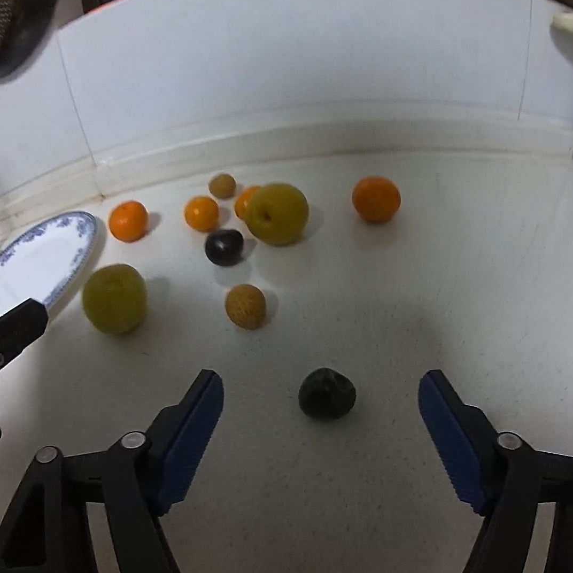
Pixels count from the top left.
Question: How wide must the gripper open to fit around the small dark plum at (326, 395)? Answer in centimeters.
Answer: Approximately 2.6cm.

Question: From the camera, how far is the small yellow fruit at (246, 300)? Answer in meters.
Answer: Approximately 0.190m.

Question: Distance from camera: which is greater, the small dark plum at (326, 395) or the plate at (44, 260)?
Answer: It would be the plate.

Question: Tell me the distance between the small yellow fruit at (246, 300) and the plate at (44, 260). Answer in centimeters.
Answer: Looks like 27.5cm.

